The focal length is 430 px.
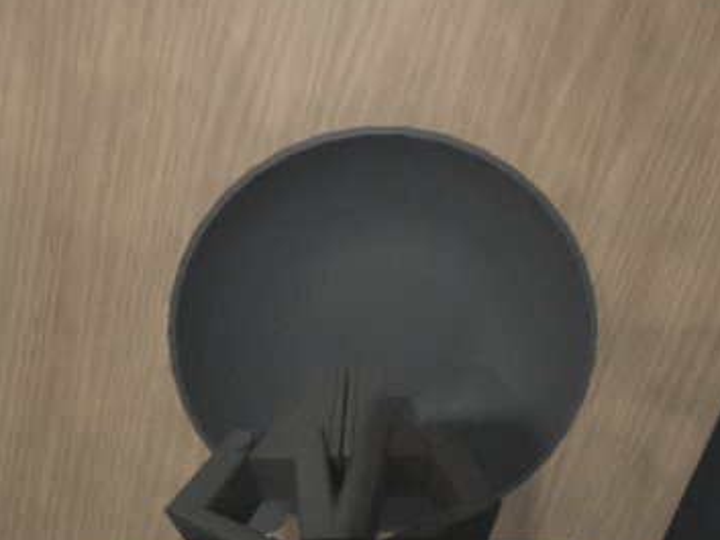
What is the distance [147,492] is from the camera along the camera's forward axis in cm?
23.3

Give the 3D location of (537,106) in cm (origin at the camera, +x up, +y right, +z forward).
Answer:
(7.2, 7.9, 18.2)

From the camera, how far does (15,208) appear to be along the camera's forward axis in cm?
20.8

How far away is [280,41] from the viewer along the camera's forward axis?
0.609 ft

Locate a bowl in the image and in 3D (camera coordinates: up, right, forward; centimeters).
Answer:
(392, 290), at (-0.9, 1.7, 19.9)

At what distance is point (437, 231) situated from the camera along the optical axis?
0.625ft

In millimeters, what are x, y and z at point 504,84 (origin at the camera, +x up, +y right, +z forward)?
(81, 64, 182)

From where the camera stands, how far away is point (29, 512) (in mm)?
240

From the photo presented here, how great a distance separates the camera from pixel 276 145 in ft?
0.64

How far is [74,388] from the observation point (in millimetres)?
224

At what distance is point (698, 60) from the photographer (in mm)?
173
